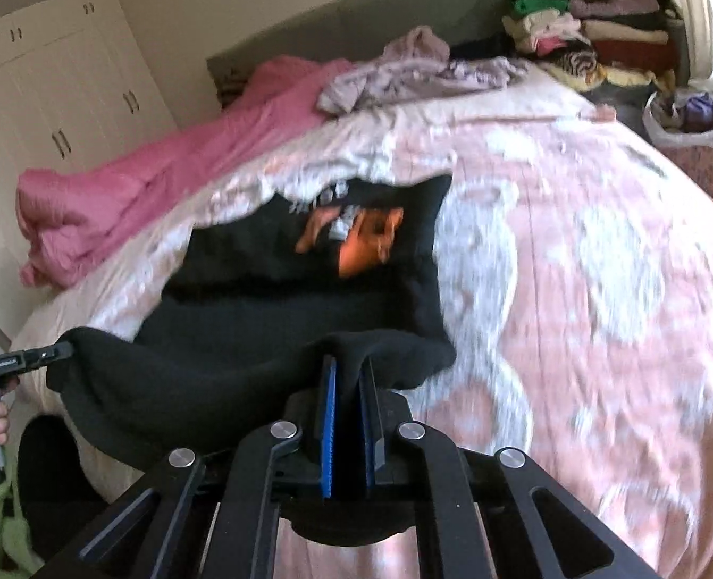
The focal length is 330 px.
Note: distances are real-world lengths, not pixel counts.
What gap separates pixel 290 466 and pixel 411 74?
1109 millimetres

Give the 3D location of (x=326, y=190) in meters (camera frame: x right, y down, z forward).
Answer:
(-0.043, -0.142, 0.451)

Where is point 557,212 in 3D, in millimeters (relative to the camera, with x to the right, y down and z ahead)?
(217, -81, 297)

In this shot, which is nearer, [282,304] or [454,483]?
[454,483]

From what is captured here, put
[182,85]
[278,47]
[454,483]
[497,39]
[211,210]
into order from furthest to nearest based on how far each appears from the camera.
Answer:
[182,85], [278,47], [497,39], [211,210], [454,483]

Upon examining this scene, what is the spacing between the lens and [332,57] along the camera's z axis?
5.268 ft

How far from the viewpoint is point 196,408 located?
0.151m

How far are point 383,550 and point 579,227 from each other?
318mm

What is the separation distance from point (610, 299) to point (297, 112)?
1066mm

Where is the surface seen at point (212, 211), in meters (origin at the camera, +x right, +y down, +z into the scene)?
(-0.312, -0.168, 0.647)

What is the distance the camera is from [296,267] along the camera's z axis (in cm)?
33.8

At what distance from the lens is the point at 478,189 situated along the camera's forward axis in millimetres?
376

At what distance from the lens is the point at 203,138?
3.244 feet

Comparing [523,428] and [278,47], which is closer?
[523,428]

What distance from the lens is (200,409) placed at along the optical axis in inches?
5.93

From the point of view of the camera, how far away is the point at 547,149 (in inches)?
16.33

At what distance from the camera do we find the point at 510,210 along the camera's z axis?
1.066 ft

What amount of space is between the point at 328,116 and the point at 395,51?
32.24 inches

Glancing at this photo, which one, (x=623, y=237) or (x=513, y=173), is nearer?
(x=623, y=237)

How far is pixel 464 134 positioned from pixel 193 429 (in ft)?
2.027

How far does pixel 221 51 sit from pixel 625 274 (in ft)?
9.106

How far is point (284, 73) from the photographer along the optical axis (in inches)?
59.88

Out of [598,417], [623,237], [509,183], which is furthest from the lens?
[509,183]
